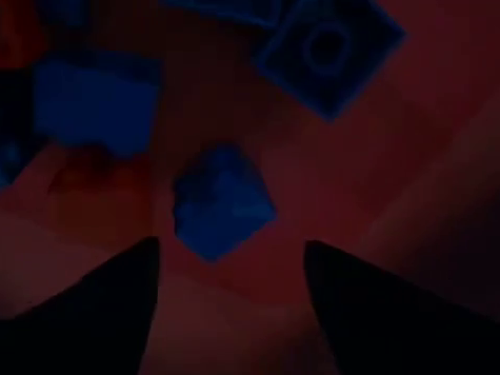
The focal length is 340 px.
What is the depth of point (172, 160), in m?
0.137
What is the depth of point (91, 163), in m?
0.105
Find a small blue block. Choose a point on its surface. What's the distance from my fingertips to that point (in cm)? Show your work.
Where the fingertips would meet: pixel (236, 249), depth ~ 10.9 cm
Small blue block: pixel (98, 87), depth ~ 9.1 cm
Forward = object depth - fingertip depth = 9.1 - 10.9 = -1.8 cm
Right of the fingertips ~ -3.8 cm
Down from the fingertips ~ -4.6 cm
Distance = sqrt(forward**2 + right**2 + down**2) = sqrt((-1.8)**2 + (-3.8)**2 + (-4.6)**2) = 6.2 cm
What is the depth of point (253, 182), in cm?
11.9
